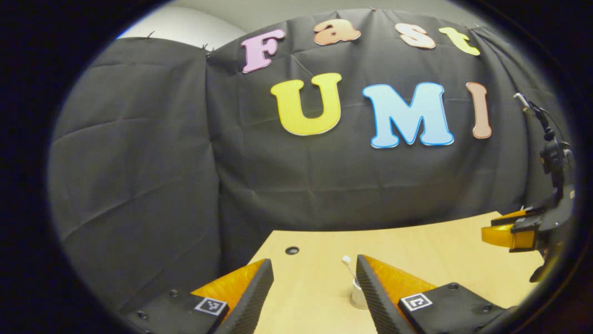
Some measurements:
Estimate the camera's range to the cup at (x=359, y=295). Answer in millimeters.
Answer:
About 298 millimeters.
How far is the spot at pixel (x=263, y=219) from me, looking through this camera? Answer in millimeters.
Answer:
About 930 millimeters.
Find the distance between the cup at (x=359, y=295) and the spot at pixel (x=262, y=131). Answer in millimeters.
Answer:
About 860 millimeters.
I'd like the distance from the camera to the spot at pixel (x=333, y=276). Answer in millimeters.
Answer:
About 447 millimeters.
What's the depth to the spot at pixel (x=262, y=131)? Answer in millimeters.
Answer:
About 874 millimeters.
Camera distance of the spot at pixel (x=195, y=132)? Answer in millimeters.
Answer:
About 893 millimeters.
